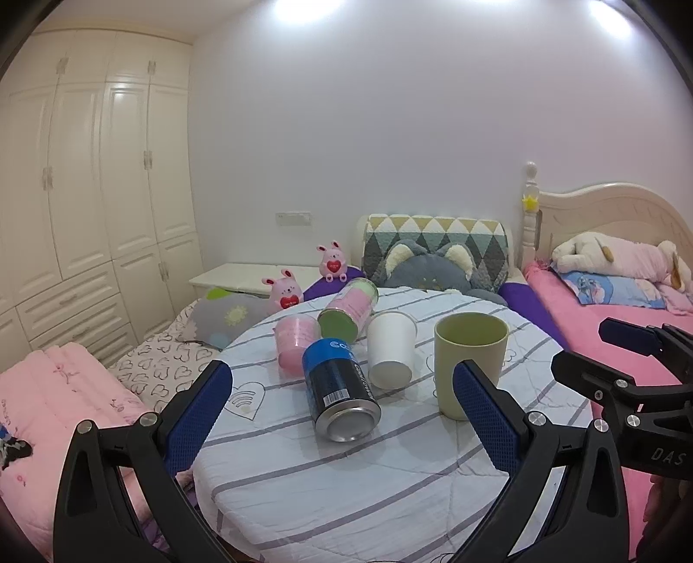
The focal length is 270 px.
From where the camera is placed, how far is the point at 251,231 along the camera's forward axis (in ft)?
5.56

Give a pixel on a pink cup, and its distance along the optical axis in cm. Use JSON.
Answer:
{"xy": [296, 342], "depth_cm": 33.0}

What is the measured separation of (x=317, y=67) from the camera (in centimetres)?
112.6

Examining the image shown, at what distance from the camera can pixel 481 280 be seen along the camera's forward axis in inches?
39.04

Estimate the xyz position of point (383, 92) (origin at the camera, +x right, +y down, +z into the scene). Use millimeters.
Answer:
(217, -968, 1071)

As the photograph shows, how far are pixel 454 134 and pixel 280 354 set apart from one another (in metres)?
1.23

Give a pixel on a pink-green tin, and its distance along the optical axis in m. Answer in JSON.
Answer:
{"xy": [349, 312], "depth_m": 0.390}

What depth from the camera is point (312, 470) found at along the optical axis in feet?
0.67

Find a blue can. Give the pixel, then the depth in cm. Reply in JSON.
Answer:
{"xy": [340, 394], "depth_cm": 22.8}

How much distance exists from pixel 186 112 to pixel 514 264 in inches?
98.19

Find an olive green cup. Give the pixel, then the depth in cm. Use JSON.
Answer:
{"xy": [462, 351], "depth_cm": 21.5}

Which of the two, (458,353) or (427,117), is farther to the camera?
(427,117)

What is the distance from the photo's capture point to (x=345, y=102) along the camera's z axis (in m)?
1.16

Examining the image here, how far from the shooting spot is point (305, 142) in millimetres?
1329

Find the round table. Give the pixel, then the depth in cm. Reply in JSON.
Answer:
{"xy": [390, 490], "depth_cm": 17.8}

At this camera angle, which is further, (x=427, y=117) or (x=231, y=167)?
(x=231, y=167)

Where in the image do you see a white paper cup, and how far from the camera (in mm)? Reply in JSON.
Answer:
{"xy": [390, 349], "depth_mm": 303}

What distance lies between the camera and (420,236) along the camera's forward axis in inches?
44.33

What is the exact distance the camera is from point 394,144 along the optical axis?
1164 mm

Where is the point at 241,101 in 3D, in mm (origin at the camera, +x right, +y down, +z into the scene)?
(-650, -1214, 1367)

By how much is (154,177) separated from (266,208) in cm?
92.1

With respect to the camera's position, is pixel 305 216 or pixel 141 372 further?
pixel 305 216

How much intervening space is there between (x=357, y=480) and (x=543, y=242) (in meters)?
1.33
